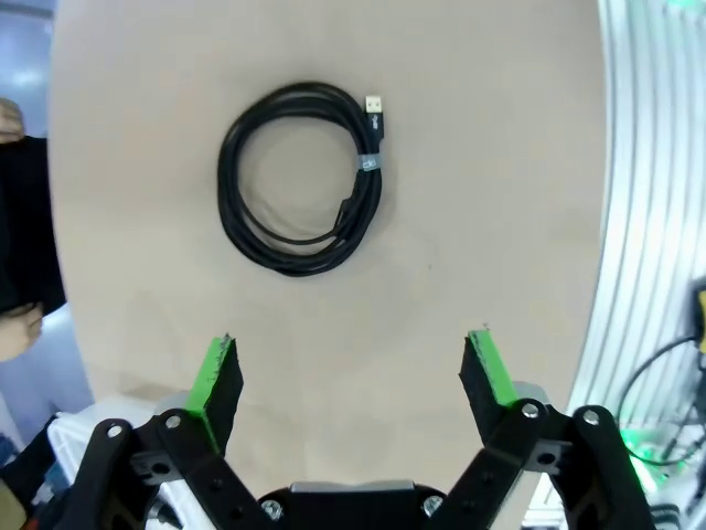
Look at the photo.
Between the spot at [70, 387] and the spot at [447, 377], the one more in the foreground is the spot at [447, 377].
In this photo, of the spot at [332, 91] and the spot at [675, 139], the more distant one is the spot at [675, 139].
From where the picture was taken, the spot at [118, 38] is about 32.3 centimeters away.
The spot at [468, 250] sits 31.2 centimeters from the camera.
